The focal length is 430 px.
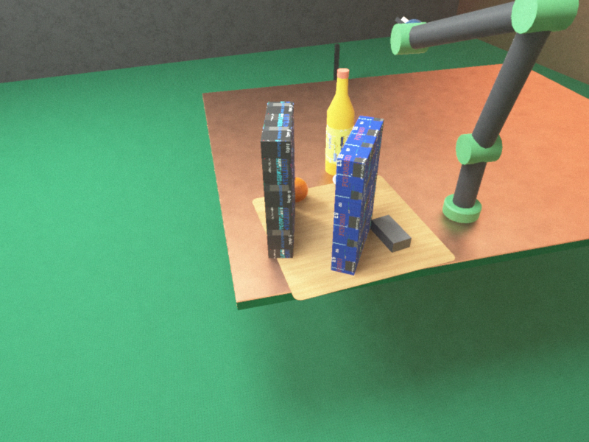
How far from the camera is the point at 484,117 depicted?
3.087ft

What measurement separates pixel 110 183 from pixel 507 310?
206.1 centimetres

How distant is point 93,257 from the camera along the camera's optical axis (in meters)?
1.935

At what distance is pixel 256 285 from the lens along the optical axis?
3.106 ft

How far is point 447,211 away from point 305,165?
0.450 m

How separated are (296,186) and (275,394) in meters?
0.705

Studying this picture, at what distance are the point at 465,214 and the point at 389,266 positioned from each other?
0.864 feet

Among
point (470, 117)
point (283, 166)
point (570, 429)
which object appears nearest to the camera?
point (283, 166)

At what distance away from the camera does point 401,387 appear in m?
1.419

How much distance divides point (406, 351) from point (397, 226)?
66.7cm

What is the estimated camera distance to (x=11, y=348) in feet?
5.115

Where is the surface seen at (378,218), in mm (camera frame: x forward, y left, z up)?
(1079, -208, 6)

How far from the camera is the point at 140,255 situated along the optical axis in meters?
1.939

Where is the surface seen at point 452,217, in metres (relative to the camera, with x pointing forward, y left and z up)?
(1.108, -0.403, 0.008)

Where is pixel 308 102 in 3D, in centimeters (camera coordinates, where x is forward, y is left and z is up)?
(172.9, -5.7, 47.3)

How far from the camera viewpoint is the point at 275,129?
86.5 cm

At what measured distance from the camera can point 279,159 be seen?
85.0cm

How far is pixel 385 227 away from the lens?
1.049 m

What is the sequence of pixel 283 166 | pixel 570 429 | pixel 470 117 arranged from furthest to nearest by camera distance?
pixel 470 117 → pixel 570 429 → pixel 283 166

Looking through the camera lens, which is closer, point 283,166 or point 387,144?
point 283,166

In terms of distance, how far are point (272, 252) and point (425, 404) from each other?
2.568 ft

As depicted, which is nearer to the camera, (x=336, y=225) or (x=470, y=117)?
(x=336, y=225)
